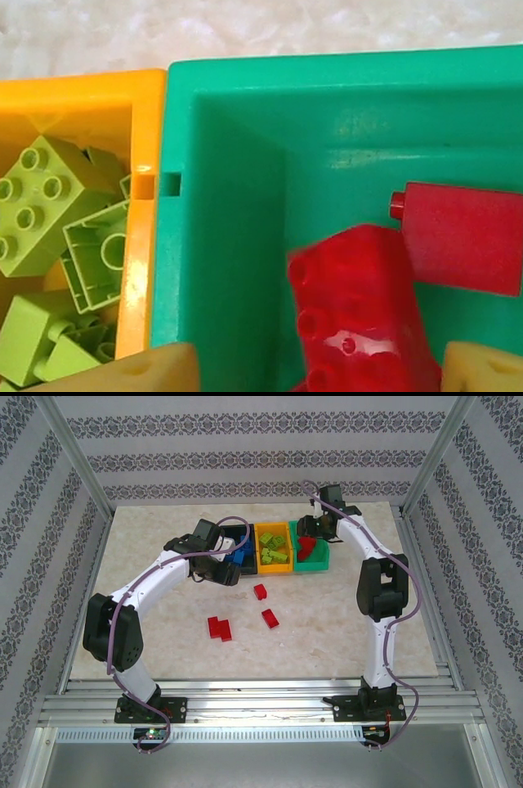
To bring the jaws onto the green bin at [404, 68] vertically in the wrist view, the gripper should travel 0.05 m up.
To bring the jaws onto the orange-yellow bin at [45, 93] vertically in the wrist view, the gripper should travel 0.03 m up.
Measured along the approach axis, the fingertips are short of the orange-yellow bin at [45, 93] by 0.08 m.
